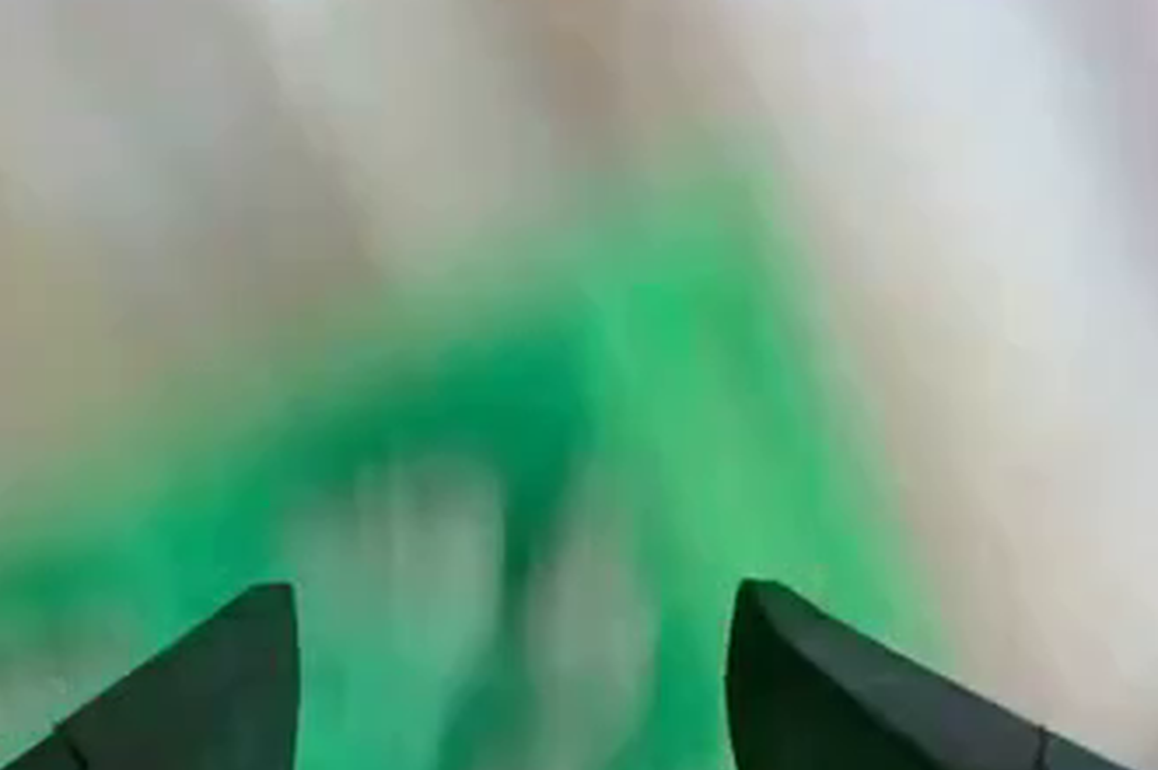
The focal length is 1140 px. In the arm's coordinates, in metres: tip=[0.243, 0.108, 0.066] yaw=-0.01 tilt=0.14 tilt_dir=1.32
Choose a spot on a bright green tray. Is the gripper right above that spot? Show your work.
Bright green tray: pixel (627, 365)
Where the gripper would land: (479, 468)
Offset right in the image ≈ 0.024 m
Offset up in the image ≈ 0.016 m
Image right, in the arm's axes = (cos(yaw), sin(yaw)) = (cos(-0.01), sin(-0.01)) = (1.000, -0.010)
Image up, in the arm's axes = (-sin(yaw), cos(yaw)) = (0.010, 1.000)
Move = offset right * image right + offset up * image up = 0.024 * (1.000, -0.010) + 0.016 * (0.010, 1.000) = (0.024, 0.016) m
Goal = tip + move = (0.243, 0.108) + (0.024, 0.016) = (0.267, 0.124) m
Distance to move = sqrt(0.024^2 + 0.016^2) = 0.029 m
Lined up (within 0.02 m)? 0.029 >= 0.02, so no
